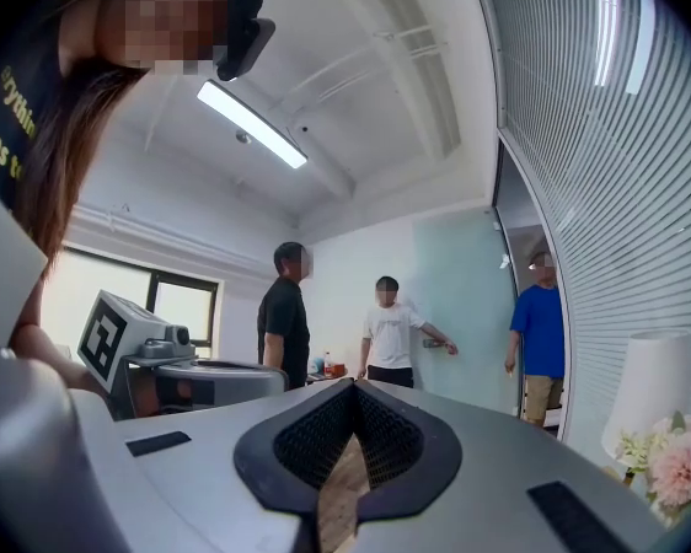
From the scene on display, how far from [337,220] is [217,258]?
1817 mm

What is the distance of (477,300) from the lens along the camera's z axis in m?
1.465

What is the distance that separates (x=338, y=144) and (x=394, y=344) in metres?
2.463

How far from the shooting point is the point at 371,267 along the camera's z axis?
86.25 inches

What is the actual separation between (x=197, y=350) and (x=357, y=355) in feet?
7.229

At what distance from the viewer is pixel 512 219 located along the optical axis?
1.377 m

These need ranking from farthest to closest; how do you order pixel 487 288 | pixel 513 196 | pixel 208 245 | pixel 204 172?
1. pixel 204 172
2. pixel 208 245
3. pixel 487 288
4. pixel 513 196

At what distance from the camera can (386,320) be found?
168.5 centimetres

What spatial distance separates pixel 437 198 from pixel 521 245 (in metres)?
1.120

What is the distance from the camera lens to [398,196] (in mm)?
2345

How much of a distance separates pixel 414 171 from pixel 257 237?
252.3cm

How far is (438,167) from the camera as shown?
2.117 metres

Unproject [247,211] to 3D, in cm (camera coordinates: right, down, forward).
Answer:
(-151.7, -100.7, 265.0)

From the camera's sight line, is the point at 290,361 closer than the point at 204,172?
Yes

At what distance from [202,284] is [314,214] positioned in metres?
2.081

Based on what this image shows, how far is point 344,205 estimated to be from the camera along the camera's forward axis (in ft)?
9.197

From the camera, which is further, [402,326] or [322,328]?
[322,328]

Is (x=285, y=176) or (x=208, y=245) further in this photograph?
(x=285, y=176)

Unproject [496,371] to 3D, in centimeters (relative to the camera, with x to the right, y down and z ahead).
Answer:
(133.4, 84.0, 124.4)

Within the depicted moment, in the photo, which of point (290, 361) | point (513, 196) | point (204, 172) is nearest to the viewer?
point (290, 361)

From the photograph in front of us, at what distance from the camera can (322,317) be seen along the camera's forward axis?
2.483 metres

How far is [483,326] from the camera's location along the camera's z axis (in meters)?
1.392

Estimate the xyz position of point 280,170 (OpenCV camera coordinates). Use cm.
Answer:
(-91.9, -150.6, 238.4)
